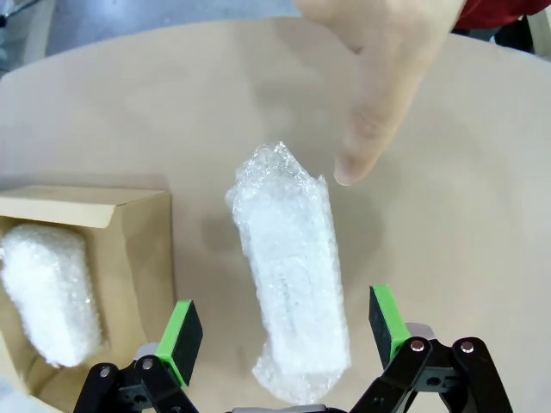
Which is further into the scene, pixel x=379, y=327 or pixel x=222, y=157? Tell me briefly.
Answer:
Pixel x=222, y=157 is the more distant one.
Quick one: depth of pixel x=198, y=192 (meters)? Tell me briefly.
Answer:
Close to 0.268 m.
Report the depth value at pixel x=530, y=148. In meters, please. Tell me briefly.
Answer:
Its depth is about 0.242 m.
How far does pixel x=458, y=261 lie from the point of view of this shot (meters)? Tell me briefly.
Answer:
It's roughly 0.265 m from the lens.
